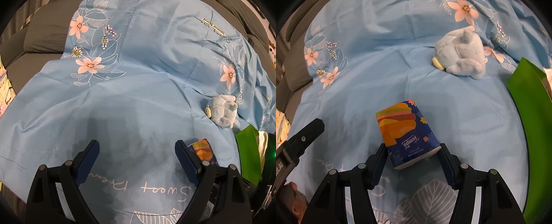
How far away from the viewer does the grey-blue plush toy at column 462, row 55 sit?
The depth of the grey-blue plush toy at column 462, row 55 is 14 centimetres.
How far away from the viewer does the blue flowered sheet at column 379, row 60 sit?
The depth of the blue flowered sheet at column 379, row 60 is 26 centimetres.
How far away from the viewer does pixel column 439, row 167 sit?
The depth of pixel column 439, row 167 is 11 centimetres.
